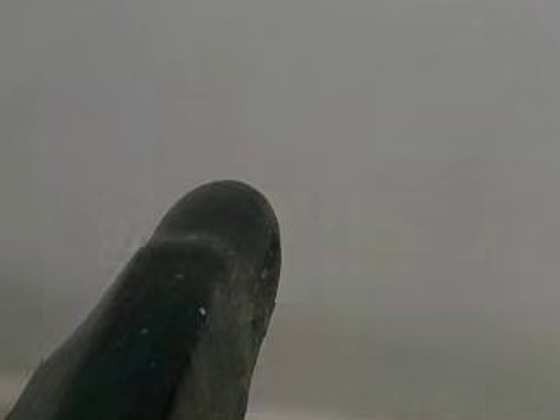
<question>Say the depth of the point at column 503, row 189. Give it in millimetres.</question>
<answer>The camera sees the point at column 503, row 189 at a depth of 417 millimetres.</answer>
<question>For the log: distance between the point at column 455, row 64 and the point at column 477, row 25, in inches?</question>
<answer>In the real scene, the point at column 455, row 64 and the point at column 477, row 25 are separated by 1.1 inches, point to point.</answer>
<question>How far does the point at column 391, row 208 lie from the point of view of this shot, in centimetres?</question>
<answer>The point at column 391, row 208 sits 45.8 centimetres from the camera.</answer>
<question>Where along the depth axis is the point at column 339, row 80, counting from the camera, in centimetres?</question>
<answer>Measured from the camera, the point at column 339, row 80 is 38.2 centimetres away.</answer>
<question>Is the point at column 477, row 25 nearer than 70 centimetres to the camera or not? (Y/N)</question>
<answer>Y.</answer>
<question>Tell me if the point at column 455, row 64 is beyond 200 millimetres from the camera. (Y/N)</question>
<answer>Y.</answer>
